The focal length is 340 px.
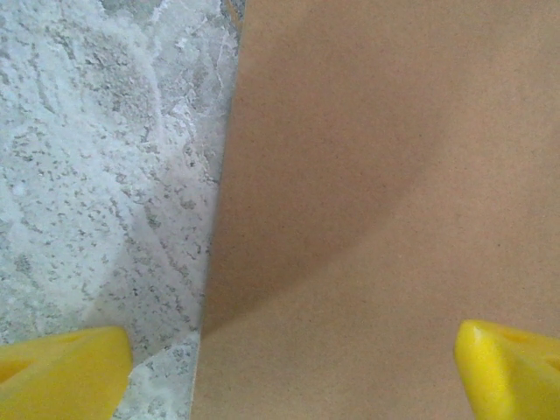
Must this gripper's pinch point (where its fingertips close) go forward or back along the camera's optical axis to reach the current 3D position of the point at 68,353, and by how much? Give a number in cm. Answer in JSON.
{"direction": "back", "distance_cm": 2.1}

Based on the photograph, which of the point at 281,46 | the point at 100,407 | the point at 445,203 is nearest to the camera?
the point at 100,407

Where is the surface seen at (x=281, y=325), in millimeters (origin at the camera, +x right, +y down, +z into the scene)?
(-1, 36, 108)

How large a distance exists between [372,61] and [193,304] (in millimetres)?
96

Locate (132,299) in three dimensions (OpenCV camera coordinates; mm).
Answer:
(-41, 24, 92)

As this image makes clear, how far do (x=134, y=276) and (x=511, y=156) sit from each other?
142mm

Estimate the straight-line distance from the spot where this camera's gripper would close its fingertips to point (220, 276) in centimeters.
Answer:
2.7

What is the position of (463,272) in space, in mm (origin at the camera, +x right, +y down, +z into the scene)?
(68, 23, 129)

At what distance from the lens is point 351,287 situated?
11.6cm

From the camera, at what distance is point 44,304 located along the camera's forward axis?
0.280 ft

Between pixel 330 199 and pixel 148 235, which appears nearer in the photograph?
pixel 148 235

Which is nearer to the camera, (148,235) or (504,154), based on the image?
(148,235)

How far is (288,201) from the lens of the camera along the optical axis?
10.8 centimetres

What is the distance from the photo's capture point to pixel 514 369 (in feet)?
0.23

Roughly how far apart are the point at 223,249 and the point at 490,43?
12.4 cm

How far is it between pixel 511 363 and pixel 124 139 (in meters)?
0.10

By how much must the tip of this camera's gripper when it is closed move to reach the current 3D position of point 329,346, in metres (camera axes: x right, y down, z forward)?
(0.014, 0.010, 0.020)

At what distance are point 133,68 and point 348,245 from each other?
0.08 metres

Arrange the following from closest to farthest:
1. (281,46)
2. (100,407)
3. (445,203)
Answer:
(100,407) < (281,46) < (445,203)

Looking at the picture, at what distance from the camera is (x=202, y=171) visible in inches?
3.80

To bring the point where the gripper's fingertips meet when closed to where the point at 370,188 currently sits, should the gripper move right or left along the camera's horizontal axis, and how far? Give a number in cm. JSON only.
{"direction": "right", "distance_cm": 2.8}

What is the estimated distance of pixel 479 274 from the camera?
13.1 cm

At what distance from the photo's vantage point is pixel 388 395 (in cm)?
11.9

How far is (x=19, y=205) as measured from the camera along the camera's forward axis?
84mm

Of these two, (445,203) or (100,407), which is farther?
(445,203)

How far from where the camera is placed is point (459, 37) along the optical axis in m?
0.12

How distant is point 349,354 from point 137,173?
8.8 centimetres
